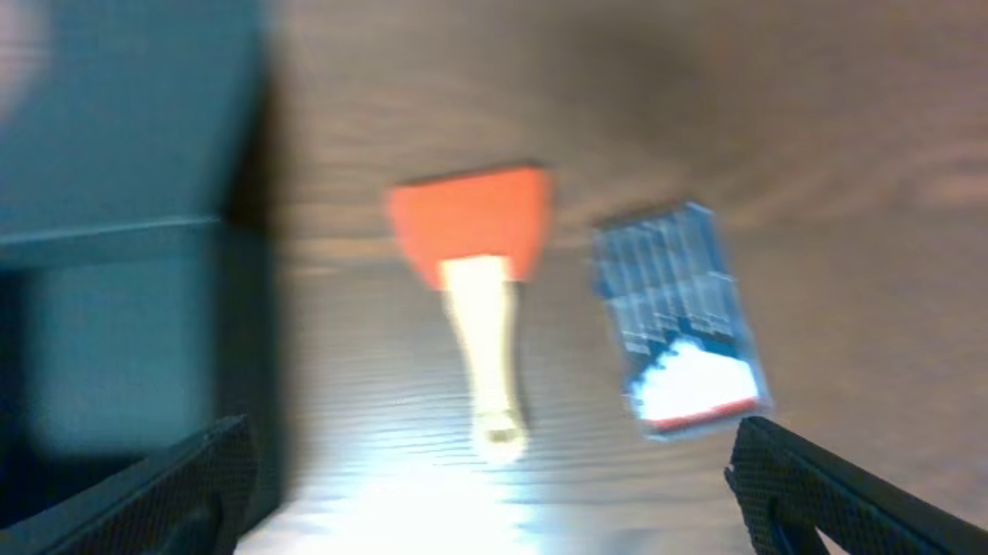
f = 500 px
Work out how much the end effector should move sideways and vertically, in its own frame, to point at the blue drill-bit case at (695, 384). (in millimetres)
right 124 millimetres / down 115 millimetres

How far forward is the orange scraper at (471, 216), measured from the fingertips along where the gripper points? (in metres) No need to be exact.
approx. 0.23 metres

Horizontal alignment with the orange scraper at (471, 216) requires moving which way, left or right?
left

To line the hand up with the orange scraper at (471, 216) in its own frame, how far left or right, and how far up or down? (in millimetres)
left 13 millimetres / down 27 millimetres

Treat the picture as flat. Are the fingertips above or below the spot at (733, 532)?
above

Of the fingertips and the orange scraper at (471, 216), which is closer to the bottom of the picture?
the fingertips

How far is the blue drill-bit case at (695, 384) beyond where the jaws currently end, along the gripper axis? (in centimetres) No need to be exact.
approx. 18 centimetres

